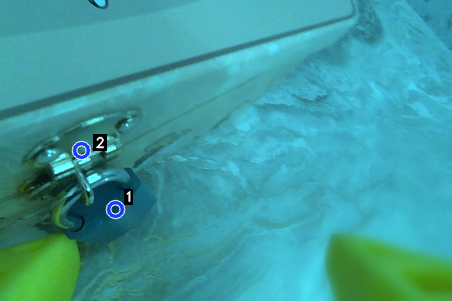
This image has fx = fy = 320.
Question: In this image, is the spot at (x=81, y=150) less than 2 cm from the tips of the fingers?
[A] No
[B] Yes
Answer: [A]

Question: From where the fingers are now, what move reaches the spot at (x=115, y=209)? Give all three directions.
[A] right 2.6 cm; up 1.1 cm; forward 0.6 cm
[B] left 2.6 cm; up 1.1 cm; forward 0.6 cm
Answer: [B]

